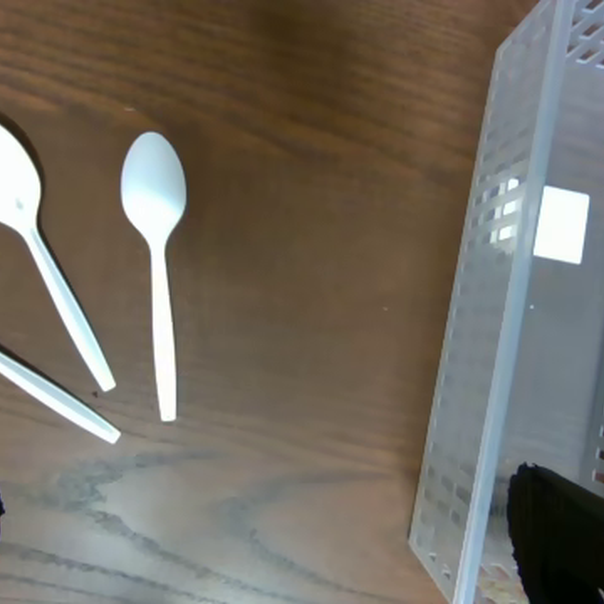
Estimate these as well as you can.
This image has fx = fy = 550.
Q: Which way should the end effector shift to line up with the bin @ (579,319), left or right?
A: Right.
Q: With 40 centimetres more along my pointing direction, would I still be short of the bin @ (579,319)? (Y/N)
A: N.
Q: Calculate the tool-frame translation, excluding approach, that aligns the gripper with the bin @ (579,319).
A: Right: 21.0 centimetres, then down: 8.7 centimetres.
